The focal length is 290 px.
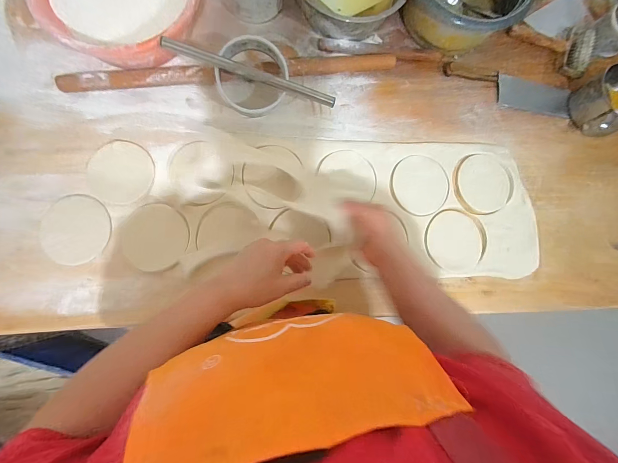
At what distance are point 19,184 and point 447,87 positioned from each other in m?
0.853

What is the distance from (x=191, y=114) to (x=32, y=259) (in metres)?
0.385

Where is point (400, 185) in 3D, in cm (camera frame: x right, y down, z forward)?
(18.2, -9.2, 58.9)

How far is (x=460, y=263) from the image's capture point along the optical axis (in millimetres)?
577

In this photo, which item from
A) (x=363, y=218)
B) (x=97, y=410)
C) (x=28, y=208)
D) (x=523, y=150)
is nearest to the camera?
(x=97, y=410)

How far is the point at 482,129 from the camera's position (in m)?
0.613

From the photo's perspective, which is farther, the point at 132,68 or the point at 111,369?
the point at 132,68

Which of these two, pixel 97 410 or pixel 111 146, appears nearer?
pixel 97 410

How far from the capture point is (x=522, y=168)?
59.9cm

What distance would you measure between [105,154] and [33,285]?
0.261 meters

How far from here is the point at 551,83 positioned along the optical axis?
615mm

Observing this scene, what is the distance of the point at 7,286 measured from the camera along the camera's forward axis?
0.507m

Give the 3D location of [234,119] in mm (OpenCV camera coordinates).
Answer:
(-148, -222, 586)

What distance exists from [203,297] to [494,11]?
0.732m

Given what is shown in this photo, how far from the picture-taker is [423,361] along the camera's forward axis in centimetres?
24.5

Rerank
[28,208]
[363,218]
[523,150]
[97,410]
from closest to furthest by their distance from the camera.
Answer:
[97,410], [363,218], [28,208], [523,150]

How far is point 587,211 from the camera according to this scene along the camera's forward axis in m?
0.569

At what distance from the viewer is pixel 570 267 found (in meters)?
0.587

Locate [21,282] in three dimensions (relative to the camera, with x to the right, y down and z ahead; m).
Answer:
(-0.499, 0.089, 0.510)

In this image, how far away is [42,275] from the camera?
515 millimetres

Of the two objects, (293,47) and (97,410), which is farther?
(293,47)

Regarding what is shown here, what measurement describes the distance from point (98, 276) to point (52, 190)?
18.1cm

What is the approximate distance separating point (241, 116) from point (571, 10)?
73.2 centimetres
